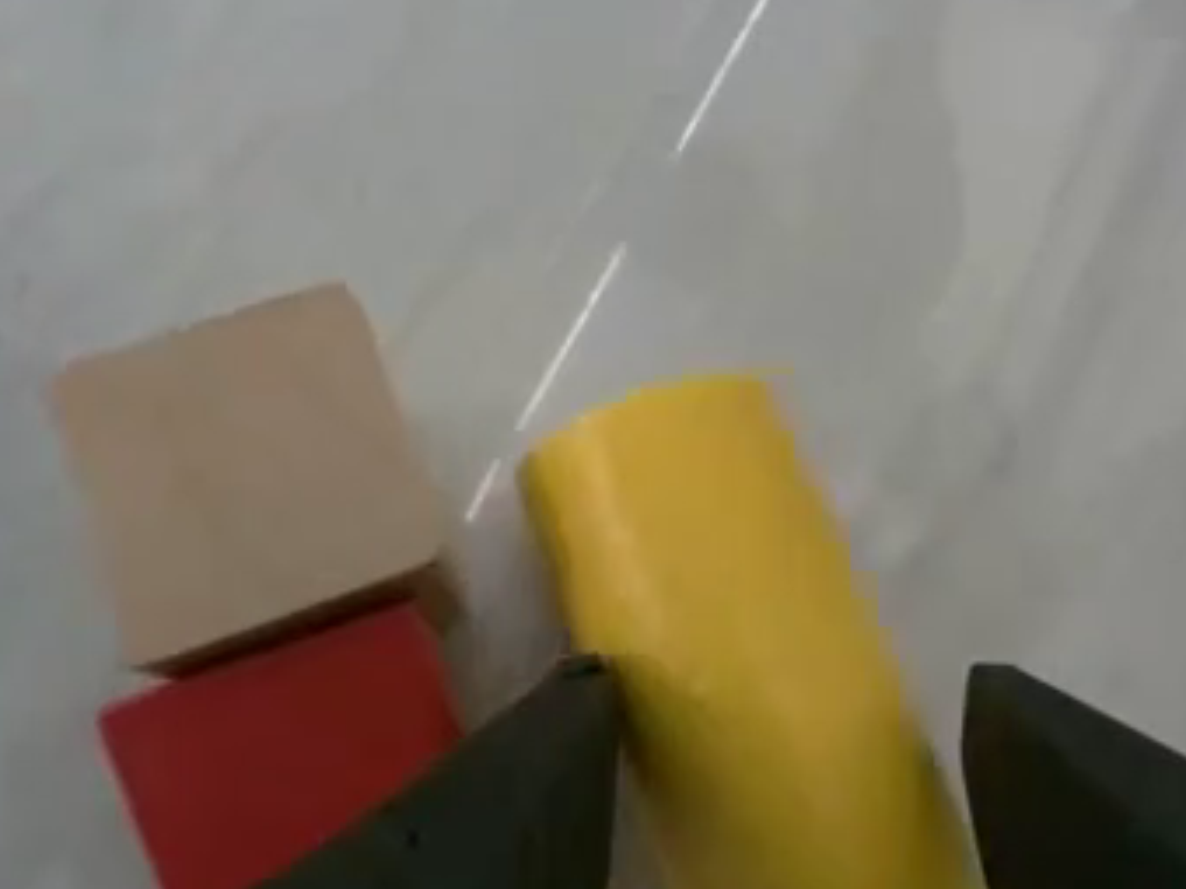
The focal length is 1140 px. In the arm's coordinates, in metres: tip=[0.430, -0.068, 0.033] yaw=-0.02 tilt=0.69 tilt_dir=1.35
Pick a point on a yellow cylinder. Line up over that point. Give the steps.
Yellow cylinder: pixel (739, 743)
Where the gripper would land: (797, 708)
Gap right in the picture ≈ -0.007 m
Gap up in the picture ≈ -0.004 m
Picture right, in the arm's axes = (cos(yaw), sin(yaw)) = (cos(-0.02), sin(-0.02)) = (1.000, -0.020)
Picture up, in the arm's axes = (-sin(yaw), cos(yaw)) = (0.020, 1.000)
Move = gap right * picture right + gap up * picture up = -0.007 * (1.000, -0.020) + (-0.004) * (0.020, 1.000) = (-0.007, -0.004) m
New position = tip + move = (0.430, -0.068) + (-0.007, -0.004) = (0.423, -0.072) m
Distance to move = sqrt((-0.007)^2 + (-0.004)^2) = 0.008 m
Lined up already (within 0.02 m)? 0.008 < 0.02, so yes
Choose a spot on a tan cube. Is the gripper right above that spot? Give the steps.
Tan cube: pixel (246, 519)
Where the gripper would land: (797, 708)
Gap right in the picture ≈ -0.051 m
Gap up in the picture ≈ 0.014 m
Picture right, in the arm's axes = (cos(yaw), sin(yaw)) = (cos(-0.02), sin(-0.02)) = (1.000, -0.020)
Picture up, in the arm's axes = (-sin(yaw), cos(yaw)) = (0.020, 1.000)
Move = gap right * picture right + gap up * picture up = -0.051 * (1.000, -0.020) + 0.014 * (0.020, 1.000) = (-0.051, 0.015) m
New position = tip + move = (0.430, -0.068) + (-0.051, 0.015) = (0.379, -0.053) m
Distance to move = sqrt((-0.051)^2 + 0.015^2) = 0.053 m
Lined up (within 0.02 m)? 0.053 >= 0.02, so no
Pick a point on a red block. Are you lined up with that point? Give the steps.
Red block: pixel (281, 761)
Where the gripper would land: (797, 708)
Gap right in the picture ≈ -0.047 m
Gap up in the picture ≈ -0.006 m
Picture right, in the arm's axes = (cos(yaw), sin(yaw)) = (cos(-0.02), sin(-0.02)) = (1.000, -0.020)
Picture up, in the arm's axes = (-sin(yaw), cos(yaw)) = (0.020, 1.000)
Move = gap right * picture right + gap up * picture up = -0.047 * (1.000, -0.020) + (-0.006) * (0.020, 1.000) = (-0.047, -0.005) m
New position = tip + move = (0.430, -0.068) + (-0.047, -0.005) = (0.383, -0.073) m
Distance to move = sqrt((-0.047)^2 + (-0.005)^2) = 0.047 m
Lined up (within 0.02 m)? 0.047 >= 0.02, so no
